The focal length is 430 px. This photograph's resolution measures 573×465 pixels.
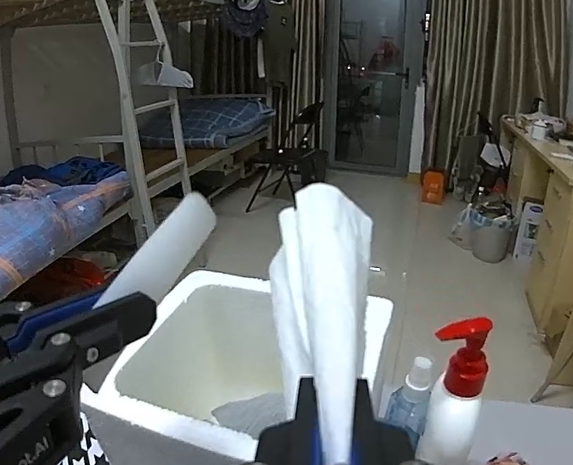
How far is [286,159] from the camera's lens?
120.44 inches

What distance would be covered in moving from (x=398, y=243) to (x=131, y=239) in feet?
5.241

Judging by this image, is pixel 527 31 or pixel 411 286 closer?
pixel 411 286

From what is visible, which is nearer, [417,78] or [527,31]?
[527,31]

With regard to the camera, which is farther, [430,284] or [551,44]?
[551,44]

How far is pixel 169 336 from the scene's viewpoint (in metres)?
0.315

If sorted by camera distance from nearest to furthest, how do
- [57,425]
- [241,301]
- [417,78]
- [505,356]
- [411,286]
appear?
[57,425], [241,301], [505,356], [411,286], [417,78]

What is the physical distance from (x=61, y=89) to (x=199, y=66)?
1654 mm

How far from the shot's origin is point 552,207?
165.2cm

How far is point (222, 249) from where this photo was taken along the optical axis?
8.170ft

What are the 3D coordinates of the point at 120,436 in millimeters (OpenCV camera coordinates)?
(-106, 122, 229)

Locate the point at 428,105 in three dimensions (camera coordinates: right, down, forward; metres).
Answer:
(1.167, -1.099, 3.370)

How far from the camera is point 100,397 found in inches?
9.21

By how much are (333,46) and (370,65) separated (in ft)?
1.207

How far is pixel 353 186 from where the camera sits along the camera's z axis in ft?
11.726

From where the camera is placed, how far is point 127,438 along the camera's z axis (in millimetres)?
226

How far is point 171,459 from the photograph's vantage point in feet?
0.718

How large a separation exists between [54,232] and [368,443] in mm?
1470

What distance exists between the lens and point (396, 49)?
3.456m

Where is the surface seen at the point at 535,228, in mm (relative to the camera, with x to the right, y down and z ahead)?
(1439, -53, 2190)

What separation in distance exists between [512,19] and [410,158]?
5.208 ft

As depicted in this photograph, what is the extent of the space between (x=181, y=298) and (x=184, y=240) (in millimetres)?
155

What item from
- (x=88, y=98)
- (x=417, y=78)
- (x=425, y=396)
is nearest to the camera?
(x=425, y=396)
